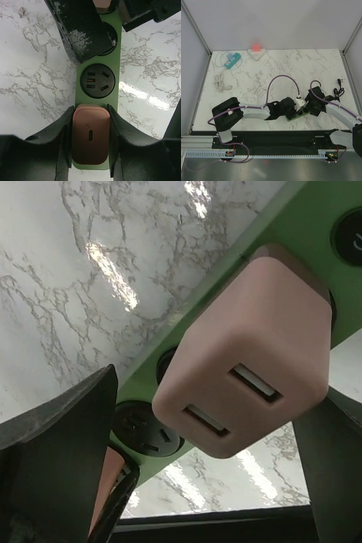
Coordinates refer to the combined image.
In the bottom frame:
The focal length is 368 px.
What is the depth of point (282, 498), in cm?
22.2
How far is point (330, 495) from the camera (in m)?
0.099
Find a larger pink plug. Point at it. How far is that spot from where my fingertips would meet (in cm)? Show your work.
Where the fingertips would meet: at (200, 375), depth ≈ 14.9 cm
Larger pink plug: at (245, 352), depth ≈ 7.4 cm
Ahead = object depth - fingertip depth = 7.4 - 14.9 = -7.5 cm
Right of the fingertips ≈ 1.0 cm
Down from the fingertips ≈ -1.5 cm
Straight-line distance = sqrt(ahead^2 + right^2 + down^2) = sqrt((-7.5)^2 + 1.0^2 + (-1.5)^2) = 7.7 cm
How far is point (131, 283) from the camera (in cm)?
16.8
